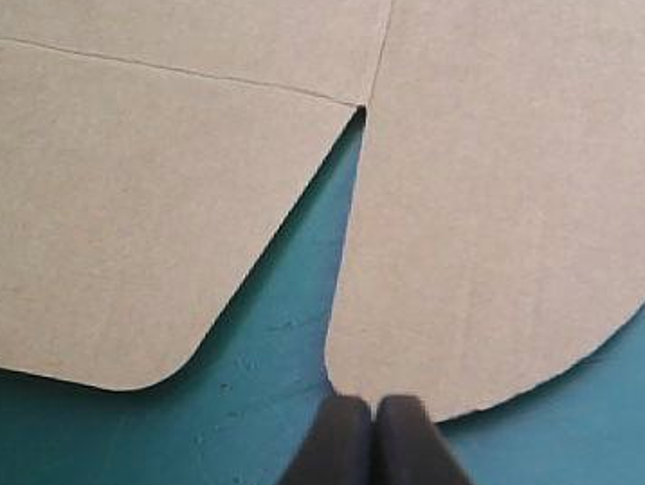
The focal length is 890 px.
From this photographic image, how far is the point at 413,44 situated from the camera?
24.6 cm

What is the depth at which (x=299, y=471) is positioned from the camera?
3.79 inches

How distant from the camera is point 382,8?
0.824 feet

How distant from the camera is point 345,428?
0.106 m

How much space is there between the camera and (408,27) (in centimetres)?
24.8

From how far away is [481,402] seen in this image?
0.203m
